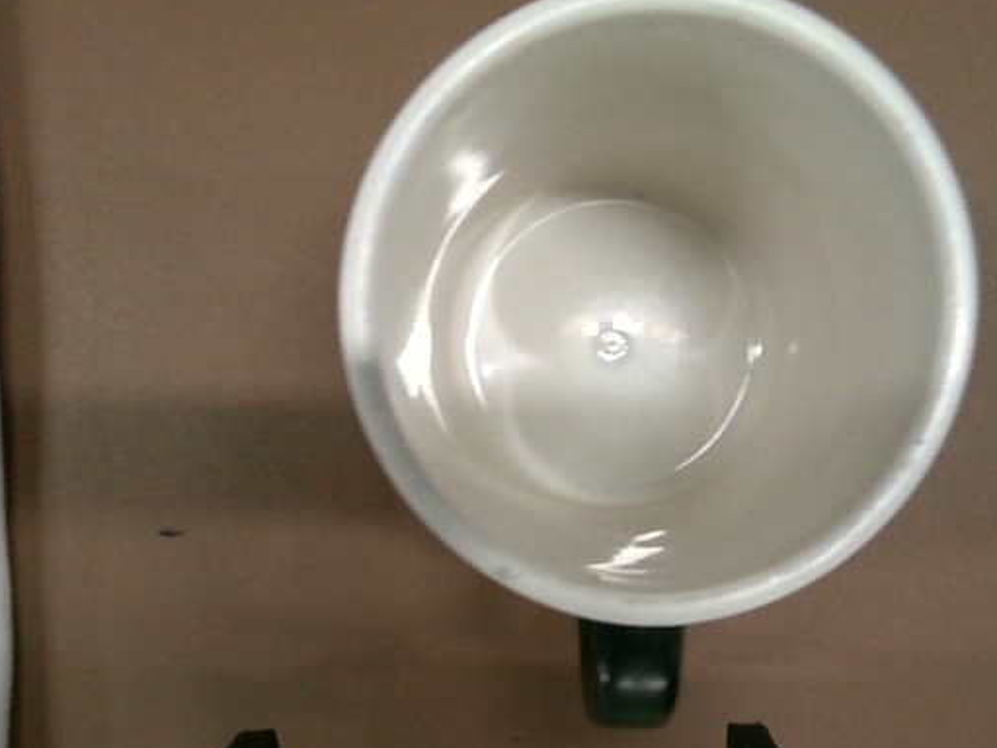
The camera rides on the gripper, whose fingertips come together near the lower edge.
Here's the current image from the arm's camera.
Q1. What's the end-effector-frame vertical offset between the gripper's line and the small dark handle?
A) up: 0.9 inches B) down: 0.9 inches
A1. A

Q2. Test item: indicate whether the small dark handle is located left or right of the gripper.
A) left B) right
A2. B

